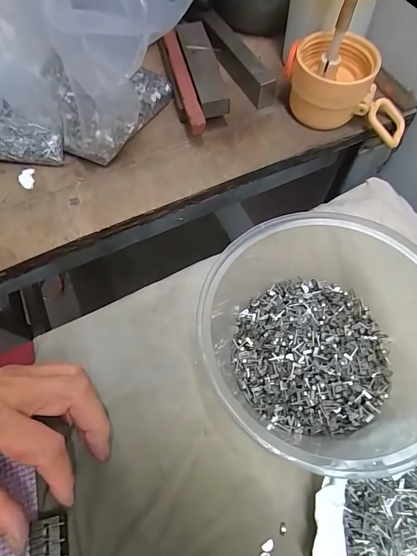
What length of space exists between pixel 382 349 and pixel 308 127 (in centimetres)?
19.5

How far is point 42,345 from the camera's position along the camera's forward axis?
0.27 m

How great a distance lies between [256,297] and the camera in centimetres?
25.8

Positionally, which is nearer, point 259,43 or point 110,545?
point 110,545

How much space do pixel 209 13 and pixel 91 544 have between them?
1.403 ft

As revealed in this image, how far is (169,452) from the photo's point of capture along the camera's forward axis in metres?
0.23

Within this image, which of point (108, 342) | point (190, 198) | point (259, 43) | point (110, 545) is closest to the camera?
point (110, 545)

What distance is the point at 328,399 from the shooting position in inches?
8.76

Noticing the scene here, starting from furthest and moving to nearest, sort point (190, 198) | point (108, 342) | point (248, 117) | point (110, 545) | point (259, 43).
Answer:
point (259, 43) > point (248, 117) > point (190, 198) > point (108, 342) > point (110, 545)

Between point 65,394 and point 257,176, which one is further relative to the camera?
point 257,176

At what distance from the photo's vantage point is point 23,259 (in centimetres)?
26.3

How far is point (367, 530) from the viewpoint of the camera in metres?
0.20

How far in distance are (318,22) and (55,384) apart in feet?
1.12

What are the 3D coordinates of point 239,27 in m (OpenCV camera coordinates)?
(0.031, -0.250, 0.357)

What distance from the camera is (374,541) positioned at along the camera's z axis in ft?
0.65

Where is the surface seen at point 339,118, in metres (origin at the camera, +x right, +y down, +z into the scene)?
(0.109, -0.132, 0.297)

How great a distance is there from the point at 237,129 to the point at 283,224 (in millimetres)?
133

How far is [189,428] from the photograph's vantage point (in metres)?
0.23

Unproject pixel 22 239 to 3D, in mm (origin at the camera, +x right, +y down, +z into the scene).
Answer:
(-139, -29, 268)

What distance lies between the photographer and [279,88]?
31.2 centimetres

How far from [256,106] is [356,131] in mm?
88

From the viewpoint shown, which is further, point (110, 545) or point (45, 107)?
point (45, 107)

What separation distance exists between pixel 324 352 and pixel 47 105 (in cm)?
27.6
